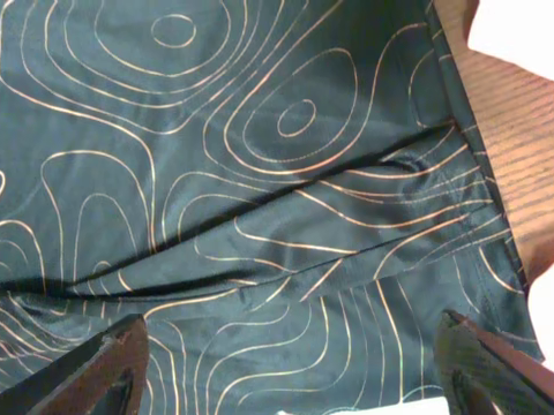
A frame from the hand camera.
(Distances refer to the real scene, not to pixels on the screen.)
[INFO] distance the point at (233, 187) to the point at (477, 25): 16 cm
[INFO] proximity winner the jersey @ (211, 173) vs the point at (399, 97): the point at (399, 97)
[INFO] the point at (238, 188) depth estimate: 23 cm
